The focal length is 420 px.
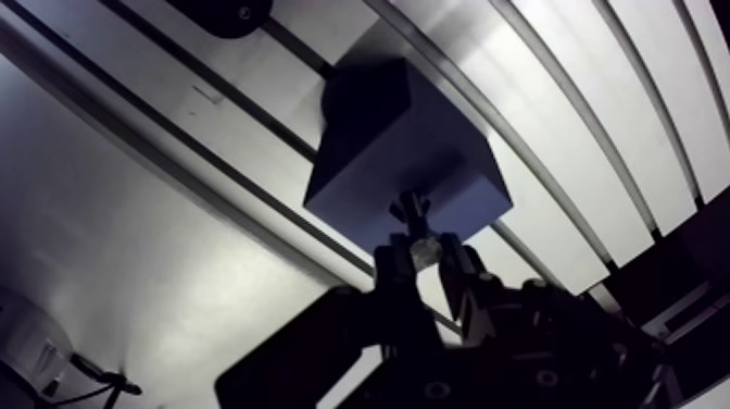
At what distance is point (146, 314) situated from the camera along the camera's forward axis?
37.8 centimetres

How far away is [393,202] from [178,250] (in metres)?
0.200

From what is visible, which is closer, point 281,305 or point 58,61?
point 58,61

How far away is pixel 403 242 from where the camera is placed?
16.6 centimetres

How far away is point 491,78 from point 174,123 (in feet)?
0.688

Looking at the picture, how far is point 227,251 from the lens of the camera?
0.312 m

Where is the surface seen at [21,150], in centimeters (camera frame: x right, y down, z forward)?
(-27.2, -4.8, 26.4)

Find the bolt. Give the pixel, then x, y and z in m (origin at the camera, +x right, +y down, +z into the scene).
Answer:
(411, 226), at (0.027, 0.008, 0.183)

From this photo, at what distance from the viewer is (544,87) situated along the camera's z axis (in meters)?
0.225

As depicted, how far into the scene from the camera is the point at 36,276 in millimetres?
365

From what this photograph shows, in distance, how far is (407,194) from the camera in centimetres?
19.6

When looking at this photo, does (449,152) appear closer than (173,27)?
Yes

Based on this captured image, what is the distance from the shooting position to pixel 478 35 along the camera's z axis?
0.692ft

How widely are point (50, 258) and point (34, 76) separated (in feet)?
0.658

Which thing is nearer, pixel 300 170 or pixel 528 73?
pixel 528 73

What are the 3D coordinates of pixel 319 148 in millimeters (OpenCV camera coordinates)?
(-17, -34, 236)

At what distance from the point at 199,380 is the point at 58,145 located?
0.327 metres

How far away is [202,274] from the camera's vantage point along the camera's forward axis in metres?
0.331
